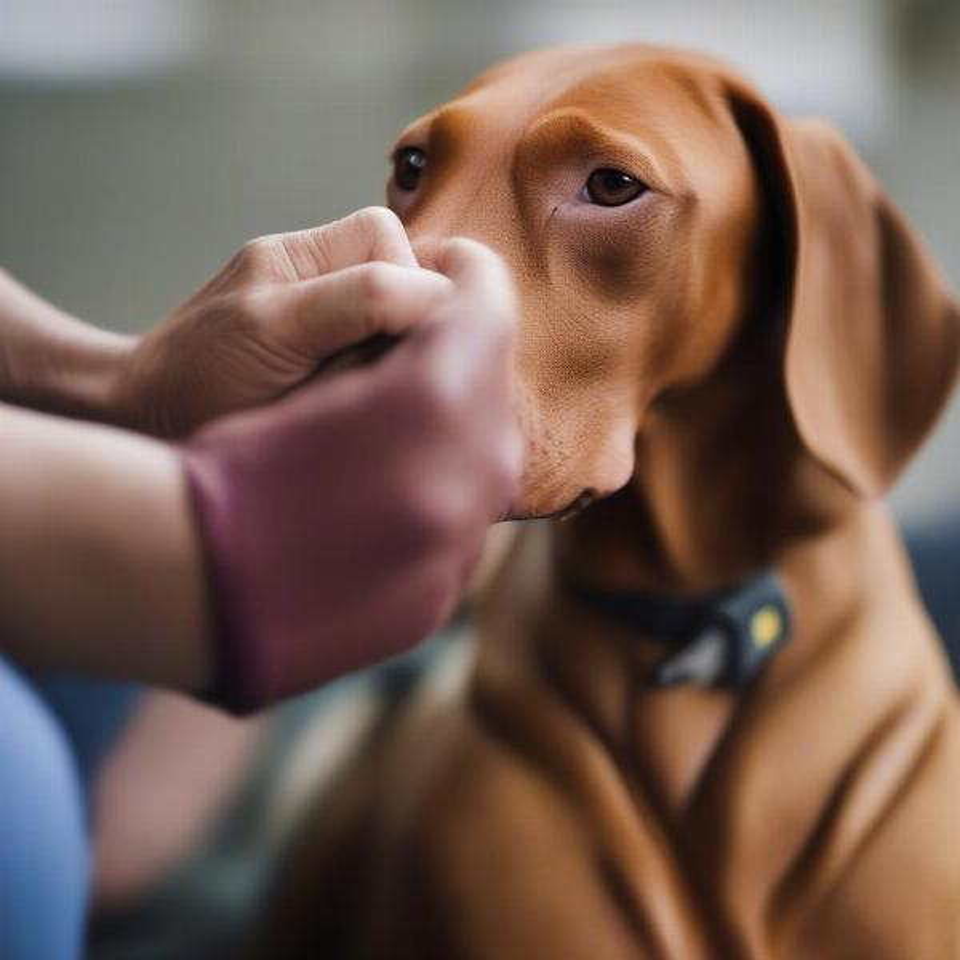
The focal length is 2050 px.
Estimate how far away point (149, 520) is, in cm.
42.4
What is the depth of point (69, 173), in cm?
78.4
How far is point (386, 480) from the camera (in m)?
0.428
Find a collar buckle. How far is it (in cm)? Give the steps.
Position in the image: (732, 637)
Edge pixels: (658, 687), (786, 594)
Span in the image = sqrt((786 - 658)^2 + (687 - 594)^2) = 158 px
Real span ≈ 5.0 cm
Distance = focal length * real span / span in the image = 2050 * 5.0 / 158 = 64.9 cm
